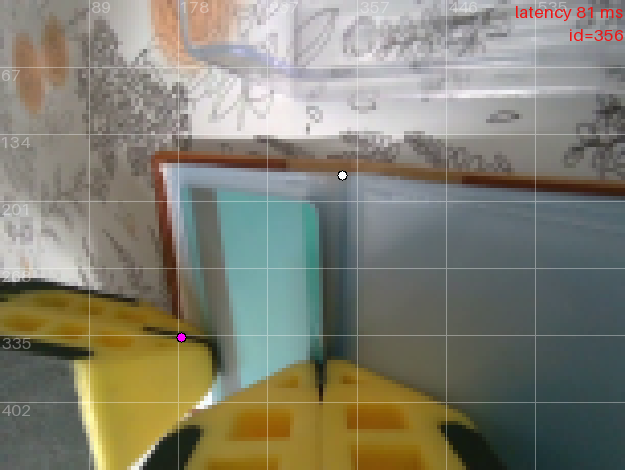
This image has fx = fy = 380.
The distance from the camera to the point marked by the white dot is 84 mm.
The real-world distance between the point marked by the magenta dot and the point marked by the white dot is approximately 74 mm.
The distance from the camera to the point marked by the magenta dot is 119 mm.
